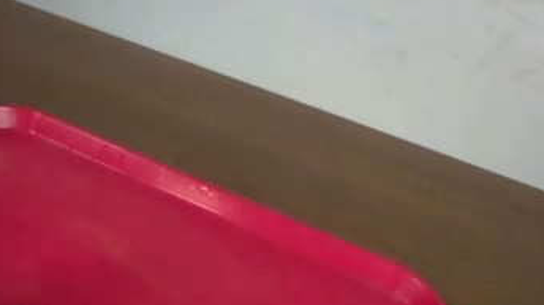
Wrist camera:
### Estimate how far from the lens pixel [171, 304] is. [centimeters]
about 32.0cm

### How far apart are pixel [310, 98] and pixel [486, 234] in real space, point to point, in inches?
about 10.8in

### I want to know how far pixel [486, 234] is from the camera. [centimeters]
about 48.1cm

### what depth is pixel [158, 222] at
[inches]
about 15.2in

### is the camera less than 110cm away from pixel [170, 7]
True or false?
true

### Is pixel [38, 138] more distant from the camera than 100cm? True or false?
false

